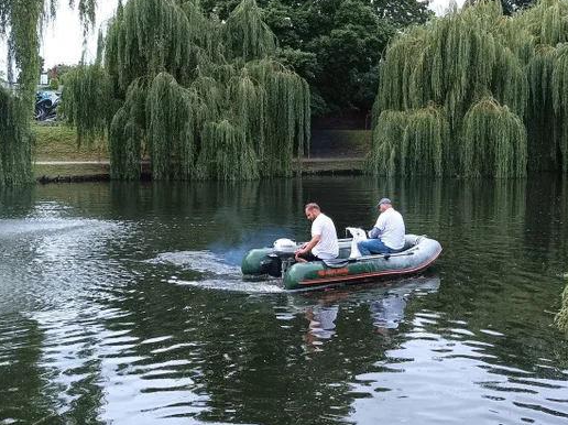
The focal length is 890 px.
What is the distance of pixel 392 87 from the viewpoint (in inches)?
1267

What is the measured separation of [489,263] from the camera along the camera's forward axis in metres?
14.3

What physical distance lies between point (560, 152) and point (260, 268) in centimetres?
2344

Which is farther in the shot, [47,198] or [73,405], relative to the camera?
[47,198]

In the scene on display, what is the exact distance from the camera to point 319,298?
11.8 meters

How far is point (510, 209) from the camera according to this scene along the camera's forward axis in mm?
21611

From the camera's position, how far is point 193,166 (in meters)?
29.7

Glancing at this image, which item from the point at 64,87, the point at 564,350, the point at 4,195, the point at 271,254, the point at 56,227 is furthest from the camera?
the point at 64,87

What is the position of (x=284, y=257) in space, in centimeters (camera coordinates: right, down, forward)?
(1, 64, 1282)

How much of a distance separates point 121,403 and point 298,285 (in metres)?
4.86

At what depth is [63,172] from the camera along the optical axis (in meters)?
31.2

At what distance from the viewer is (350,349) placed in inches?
365

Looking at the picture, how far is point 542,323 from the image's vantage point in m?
10.3

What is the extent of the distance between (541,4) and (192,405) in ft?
100

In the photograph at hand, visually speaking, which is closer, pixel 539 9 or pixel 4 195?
pixel 4 195

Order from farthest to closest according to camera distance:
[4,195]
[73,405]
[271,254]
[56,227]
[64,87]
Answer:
[64,87] → [4,195] → [56,227] → [271,254] → [73,405]

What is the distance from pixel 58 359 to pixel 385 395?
3.21m

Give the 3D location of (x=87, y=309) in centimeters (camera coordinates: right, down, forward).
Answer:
(-237, 117, 1086)

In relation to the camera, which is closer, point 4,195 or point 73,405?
point 73,405

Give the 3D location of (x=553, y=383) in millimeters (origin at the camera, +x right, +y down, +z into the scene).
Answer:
(2439, 1547, 8114)

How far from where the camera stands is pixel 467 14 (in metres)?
31.2

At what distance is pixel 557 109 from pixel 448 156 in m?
4.74

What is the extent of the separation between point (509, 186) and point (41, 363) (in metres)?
21.5
